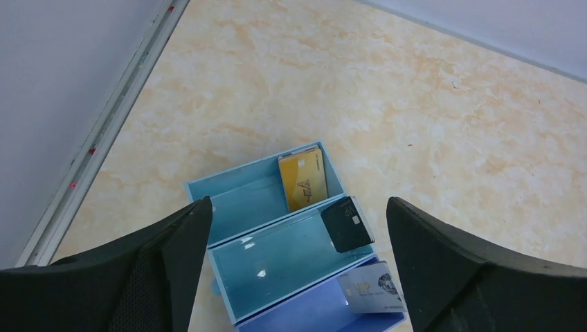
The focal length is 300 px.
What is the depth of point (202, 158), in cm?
40.7
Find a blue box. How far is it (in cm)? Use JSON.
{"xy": [245, 190], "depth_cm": 39.9}
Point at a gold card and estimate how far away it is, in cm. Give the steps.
Location: (300, 164)
Opposite edges: (283, 183), (324, 174)
Apparent size = sqrt((324 - 283)^2 + (183 - 174)^2) = 42 px
True size ≈ 5.5 cm
Distance = focal length * true size / apparent size = 300 * 5.5 / 42 = 39.3 cm
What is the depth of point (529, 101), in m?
0.55
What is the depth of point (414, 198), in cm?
44.5
